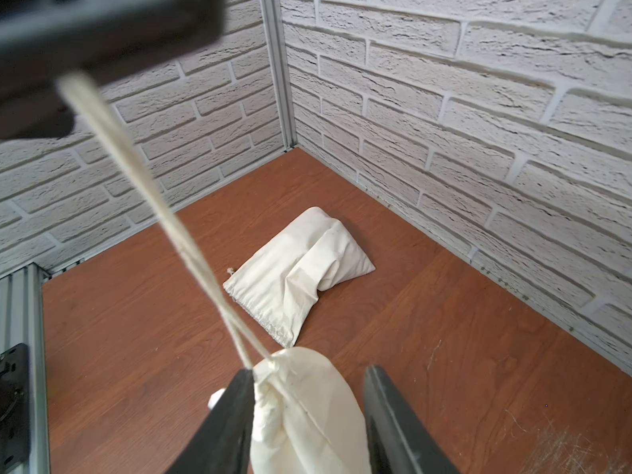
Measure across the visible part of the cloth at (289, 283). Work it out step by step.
True span ≈ 22.5 cm
Edge pixels: (253, 318), (347, 230)
Span in pixels = √((347 − 253)² + (318 − 230)²) = 129 px
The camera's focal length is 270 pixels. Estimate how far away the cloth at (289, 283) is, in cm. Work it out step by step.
Distance from the camera = focal length × true span / span in pixels = 270 × 22.5 / 129 = 47.1 cm
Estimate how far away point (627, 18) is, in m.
0.265
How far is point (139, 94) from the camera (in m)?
0.582
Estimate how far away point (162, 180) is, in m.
0.706
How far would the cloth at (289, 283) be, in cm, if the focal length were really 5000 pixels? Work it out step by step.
Distance from the camera = focal length × true span / span in pixels = 5000 × 22.5 / 129 = 872.1 cm
